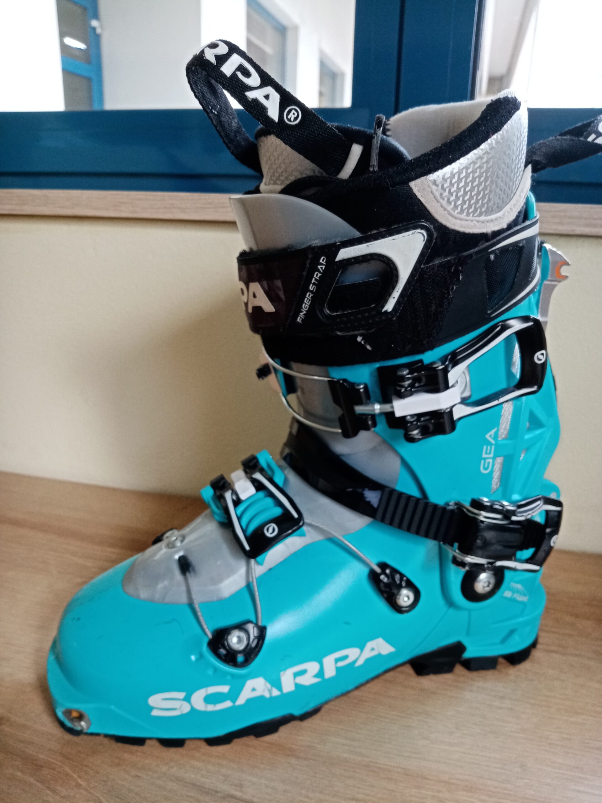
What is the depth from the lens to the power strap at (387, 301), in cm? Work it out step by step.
Opposite edges: (247, 318), (537, 269)
Physical size parallel to the image plane ≈ 13.5 cm
Apparent size = sqrt((537 - 247)^2 + (318 - 269)^2) = 294 px
Focal length ≈ 600 px
Distance = focal length * physical size / apparent size = 600 * 13.5 / 294 = 27.6 cm
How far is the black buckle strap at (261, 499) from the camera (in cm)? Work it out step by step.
Opposite edges: (220, 474), (271, 548)
Physical size parallel to the image plane ≈ 4.2 cm
Apparent size = sqrt((271 - 220)^2 + (548 - 474)^2) = 90 px
Distance = focal length * physical size / apparent size = 600 * 4.2 / 90 = 28.0 cm
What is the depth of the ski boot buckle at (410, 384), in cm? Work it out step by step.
Opposite edges: (273, 370), (541, 325)
Physical size parallel to the image plane ≈ 11.8 cm
Apparent size = sqrt((541 - 273)^2 + (370 - 325)^2) = 272 px
Distance = focal length * physical size / apparent size = 600 * 11.8 / 272 = 26.0 cm
